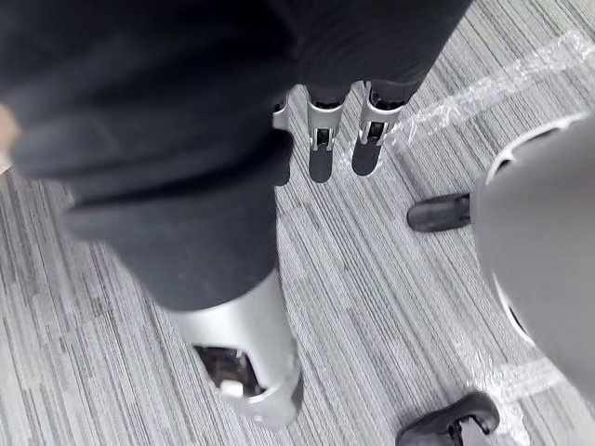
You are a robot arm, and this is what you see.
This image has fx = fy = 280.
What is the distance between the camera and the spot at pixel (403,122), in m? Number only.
0.562
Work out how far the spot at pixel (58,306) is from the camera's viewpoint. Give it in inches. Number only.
34.1
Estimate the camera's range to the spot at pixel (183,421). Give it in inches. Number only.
27.4
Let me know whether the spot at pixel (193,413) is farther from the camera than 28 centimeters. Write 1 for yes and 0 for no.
1
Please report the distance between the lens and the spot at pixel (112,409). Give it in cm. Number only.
77.5
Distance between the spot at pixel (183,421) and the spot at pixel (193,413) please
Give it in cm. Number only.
3.8
